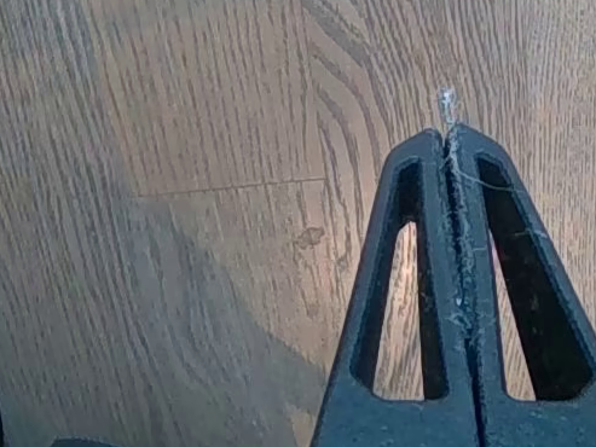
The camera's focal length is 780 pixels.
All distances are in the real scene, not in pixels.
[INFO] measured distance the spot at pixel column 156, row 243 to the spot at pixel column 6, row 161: 10 cm
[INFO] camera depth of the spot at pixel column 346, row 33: 44 cm
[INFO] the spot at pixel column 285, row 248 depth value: 51 cm
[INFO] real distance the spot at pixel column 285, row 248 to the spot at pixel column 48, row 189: 15 cm
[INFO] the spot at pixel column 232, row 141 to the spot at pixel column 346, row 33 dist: 10 cm
